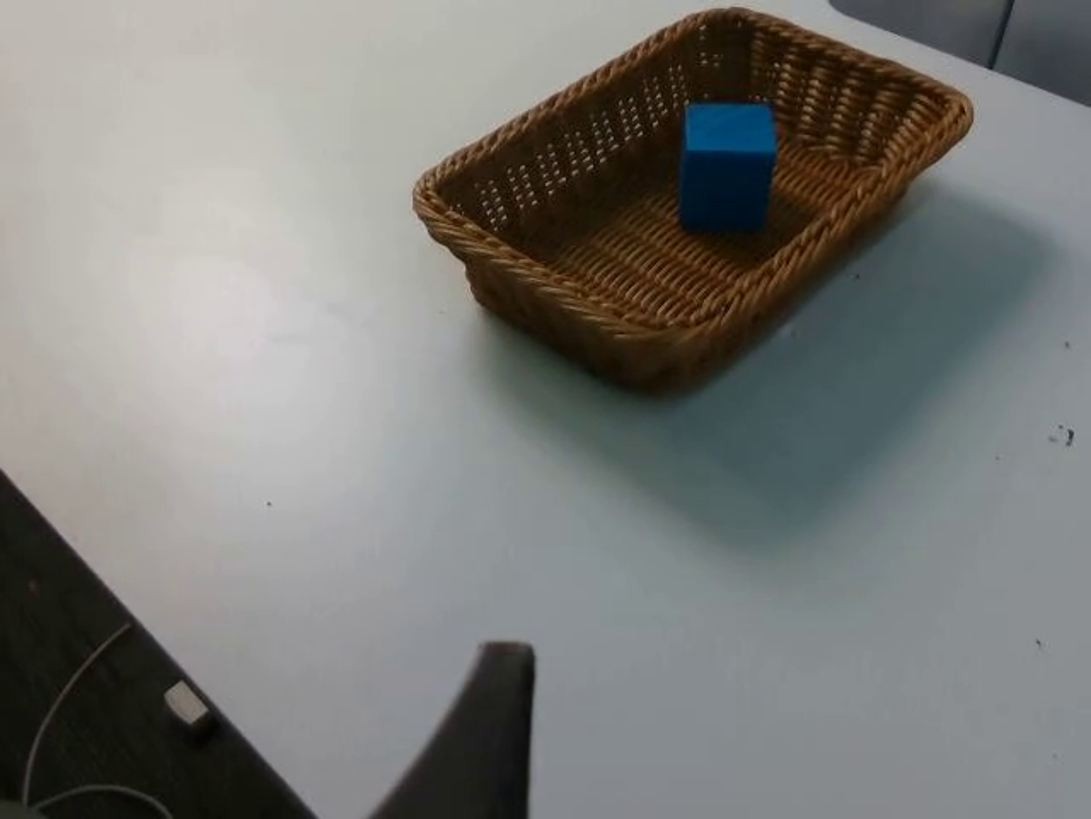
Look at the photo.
[request] Suppose the blue cube at [728, 152] gets flicked horizontally so it leaves the picture as soon as possible. Does it go left or right?
[reply] right
[request] After setting the jaws for the basket at [554, 209] and then reaching for the blue cube at [728, 152], is the jaw gap too wide or too narrow?
[reply] too wide
